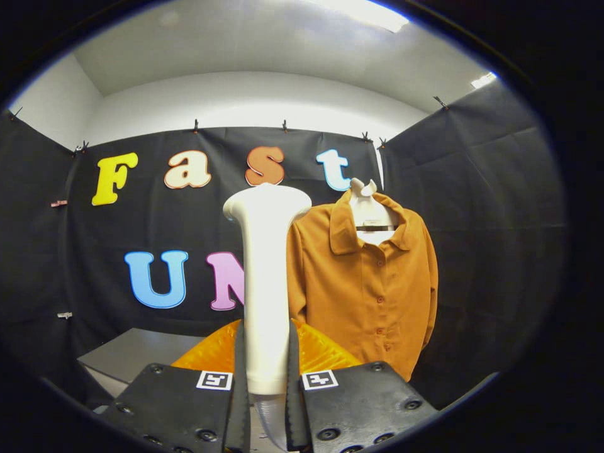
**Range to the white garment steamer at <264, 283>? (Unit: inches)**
Around 4.8 inches

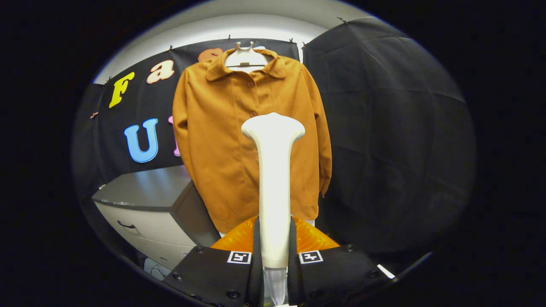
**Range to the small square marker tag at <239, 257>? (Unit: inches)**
Around 2.4 inches

